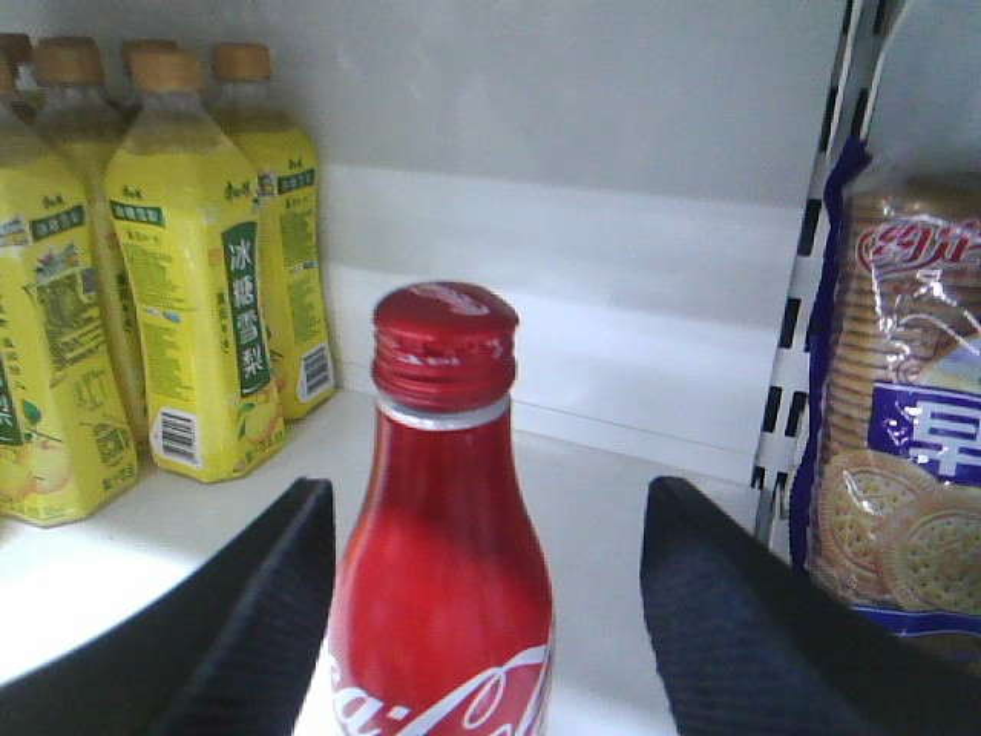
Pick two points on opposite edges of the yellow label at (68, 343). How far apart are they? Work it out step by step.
Actual span: about 16.3 cm
Edges: (68, 172), (68, 520)
Apparent span = 520 - 172 = 348 px
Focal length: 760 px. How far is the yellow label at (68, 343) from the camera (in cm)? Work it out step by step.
Depth = focal length * actual span / apparent span = 760 * 16.3 / 348 = 35.6 cm
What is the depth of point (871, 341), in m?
0.300
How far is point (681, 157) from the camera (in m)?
0.386
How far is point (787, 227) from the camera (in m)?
0.379
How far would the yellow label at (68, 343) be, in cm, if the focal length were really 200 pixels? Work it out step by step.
Depth = focal length * actual span / apparent span = 200 * 16.3 / 348 = 9.4 cm
